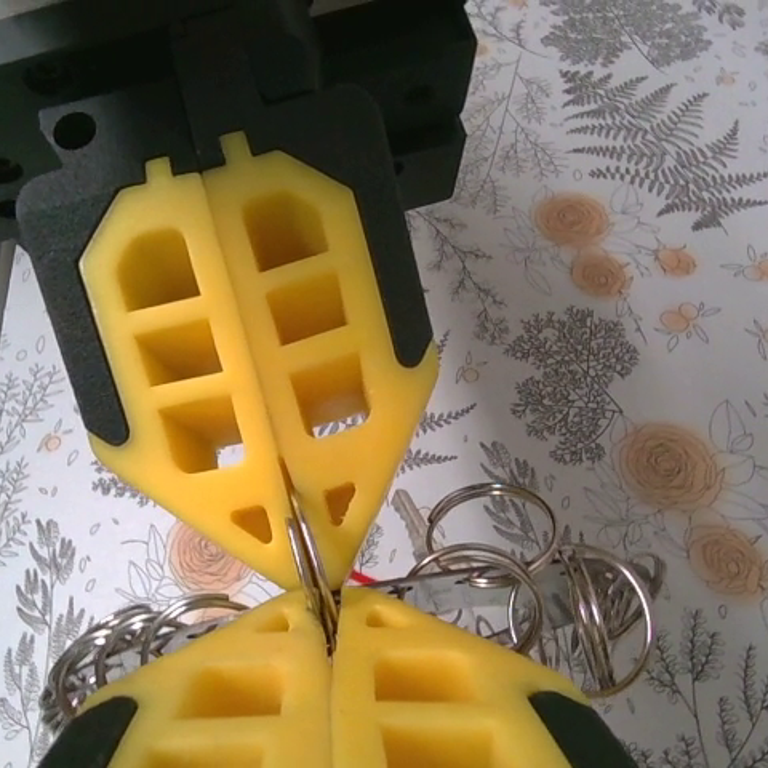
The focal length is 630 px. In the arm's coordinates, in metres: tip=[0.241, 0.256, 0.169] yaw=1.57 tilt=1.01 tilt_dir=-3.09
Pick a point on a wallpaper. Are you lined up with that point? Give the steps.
Wallpaper: at (624, 263)
Spot straight below the gripper: (365, 716)
Error right in the image ~ 0.144 m
Error up in the image ~ 0.203 m
Image right, in the arm's axes = (cos(yaw), sin(yaw)) = (cos(1.57), sin(1.57)) = (0.001, 1.000)
Image up, in the arm's axes = (-sin(yaw), cos(yaw)) = (-1.000, 0.001)
Move = error right * image right + error up * image up = 0.144 * (0.001, 1.000) + 0.203 * (-1.000, 0.001) = (-0.203, 0.144) m
New position = tip + move = (0.241, 0.256) + (-0.203, 0.144) = (0.038, 0.400) m
Distance to move = sqrt((-0.203)**2 + 0.144**2) = 0.249 m
Lined up (within 0.02 m)? 0.249 >= 0.02, so no
